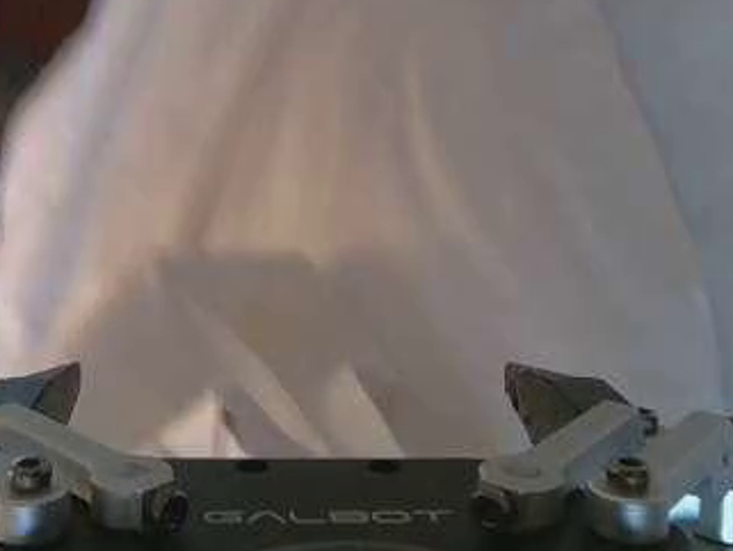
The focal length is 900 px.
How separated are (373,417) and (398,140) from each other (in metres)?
0.157

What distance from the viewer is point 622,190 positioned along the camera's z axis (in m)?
0.425

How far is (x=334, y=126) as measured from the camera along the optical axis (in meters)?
0.472

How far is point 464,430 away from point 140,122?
14.03 inches

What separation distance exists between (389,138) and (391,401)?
14.4 centimetres

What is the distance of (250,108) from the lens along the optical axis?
1.720 feet

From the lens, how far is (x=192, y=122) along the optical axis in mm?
557

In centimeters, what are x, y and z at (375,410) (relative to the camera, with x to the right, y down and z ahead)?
(0.2, 5.1, 35.2)

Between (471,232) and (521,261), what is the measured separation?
0.027 meters

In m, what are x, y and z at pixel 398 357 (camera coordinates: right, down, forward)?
(0.012, 0.033, 0.381)

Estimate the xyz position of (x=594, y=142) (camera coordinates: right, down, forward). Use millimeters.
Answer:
(108, -64, 441)

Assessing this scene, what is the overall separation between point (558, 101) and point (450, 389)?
0.170 metres

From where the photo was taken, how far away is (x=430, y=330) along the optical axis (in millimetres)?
380

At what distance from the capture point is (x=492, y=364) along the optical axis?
0.363 m

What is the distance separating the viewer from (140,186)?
573 mm

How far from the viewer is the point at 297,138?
48.6cm

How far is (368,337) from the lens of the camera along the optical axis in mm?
395

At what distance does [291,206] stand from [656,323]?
0.186 m
